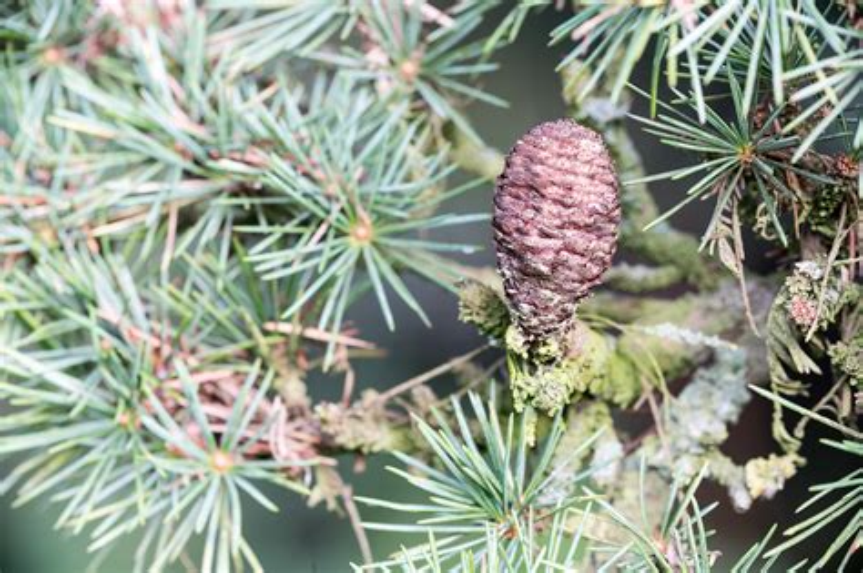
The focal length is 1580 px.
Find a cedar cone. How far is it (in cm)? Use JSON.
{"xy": [554, 224], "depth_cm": 36.2}
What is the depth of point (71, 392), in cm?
46.7
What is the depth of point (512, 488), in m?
0.390
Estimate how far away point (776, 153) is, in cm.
37.3
